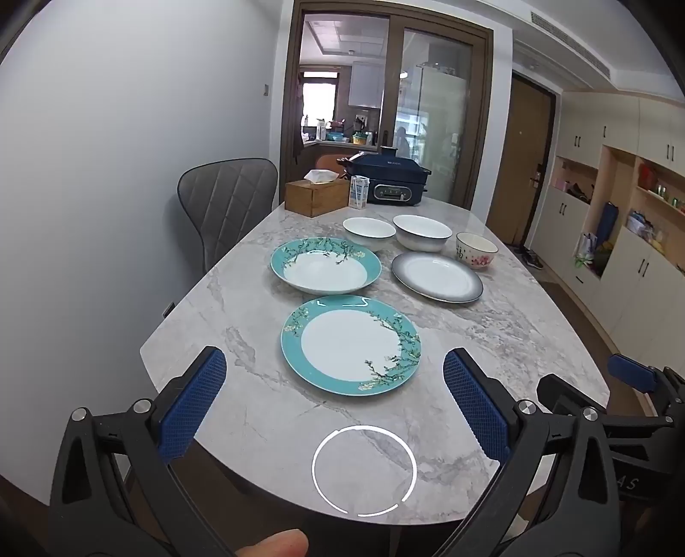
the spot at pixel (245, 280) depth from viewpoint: 19 inches
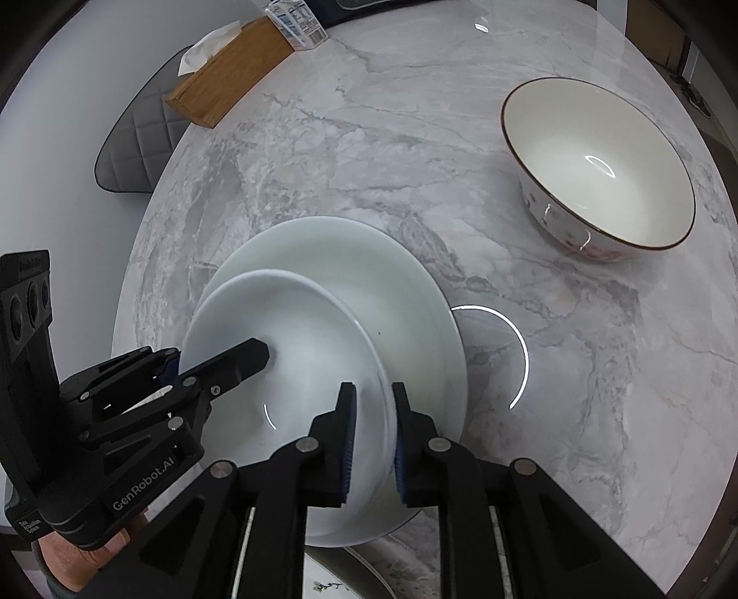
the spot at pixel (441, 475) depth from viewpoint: 3 inches
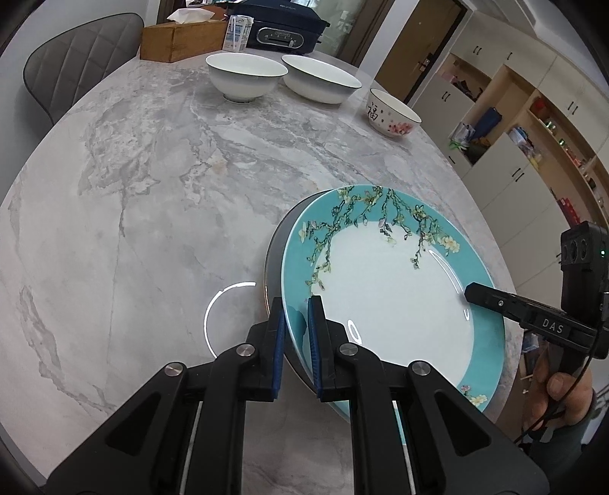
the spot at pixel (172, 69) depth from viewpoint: 13 inches
